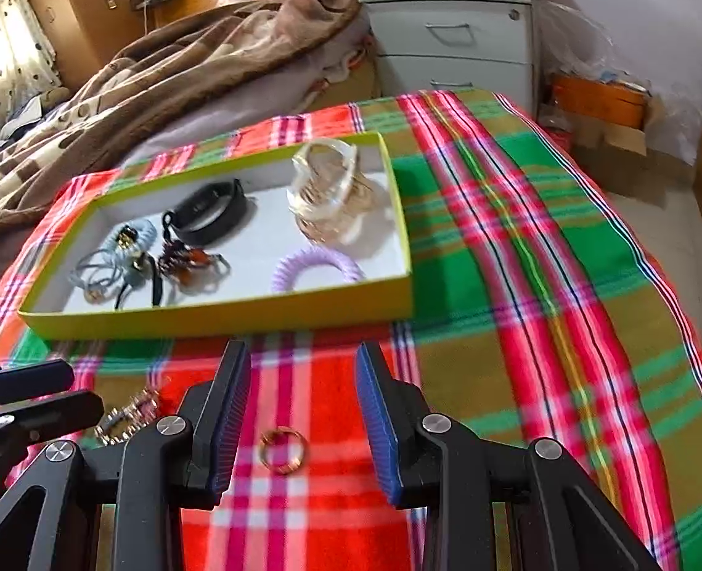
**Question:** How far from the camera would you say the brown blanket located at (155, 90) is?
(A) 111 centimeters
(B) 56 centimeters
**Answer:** B

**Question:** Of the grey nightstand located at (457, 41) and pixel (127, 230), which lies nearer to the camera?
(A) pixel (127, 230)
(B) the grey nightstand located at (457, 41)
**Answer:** A

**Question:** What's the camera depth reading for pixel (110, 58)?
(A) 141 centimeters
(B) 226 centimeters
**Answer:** A

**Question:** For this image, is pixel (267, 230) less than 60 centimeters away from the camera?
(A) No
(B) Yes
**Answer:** B

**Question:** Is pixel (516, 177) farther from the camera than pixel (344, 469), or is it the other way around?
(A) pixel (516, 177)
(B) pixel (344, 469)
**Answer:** A

